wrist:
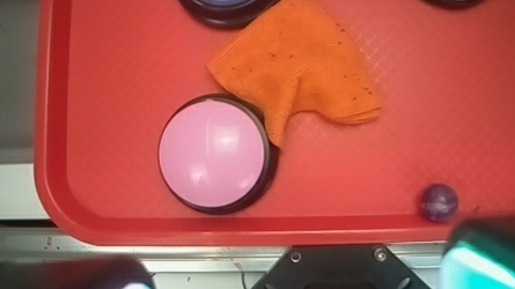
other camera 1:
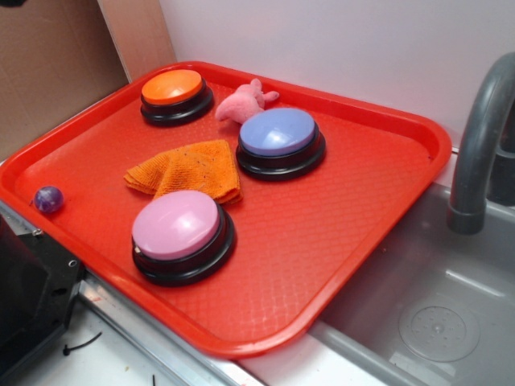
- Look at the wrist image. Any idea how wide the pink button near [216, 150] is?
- 7.3 centimetres.
